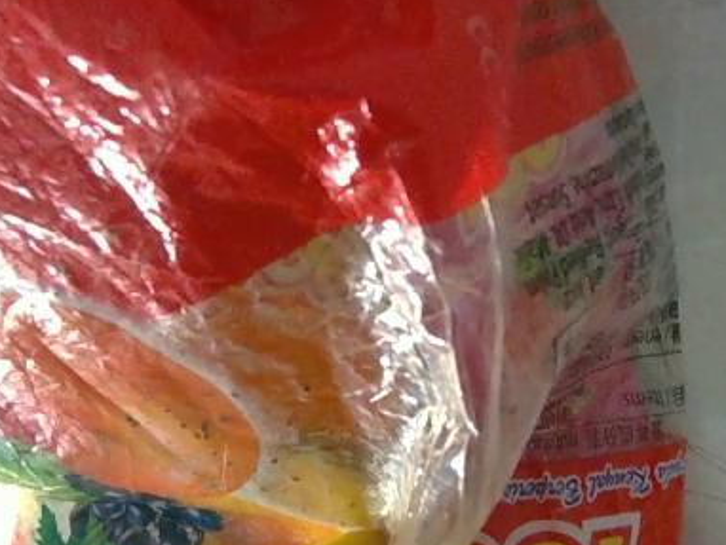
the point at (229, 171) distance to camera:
6.9 centimetres
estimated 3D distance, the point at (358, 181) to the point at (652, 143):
4.3 centimetres
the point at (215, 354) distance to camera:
7.7 centimetres
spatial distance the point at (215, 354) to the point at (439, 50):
3.7 centimetres
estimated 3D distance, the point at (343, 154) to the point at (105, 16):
2.5 centimetres
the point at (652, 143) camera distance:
9.0 centimetres
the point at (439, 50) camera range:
6.8 centimetres
